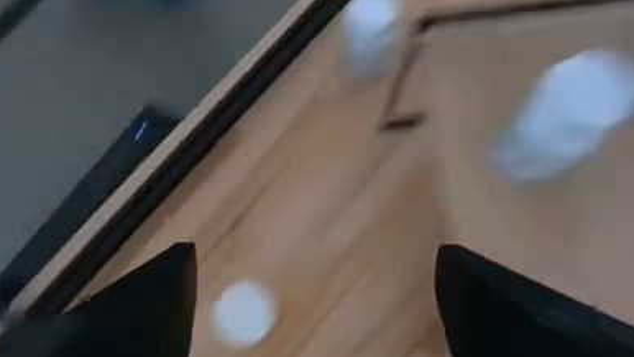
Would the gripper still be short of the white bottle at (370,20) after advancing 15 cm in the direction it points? yes
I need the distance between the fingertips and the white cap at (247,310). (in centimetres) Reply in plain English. It measures 29.7 cm.
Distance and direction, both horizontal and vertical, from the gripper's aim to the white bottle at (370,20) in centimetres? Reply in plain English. Go 6.4 cm right and 3.1 cm up.
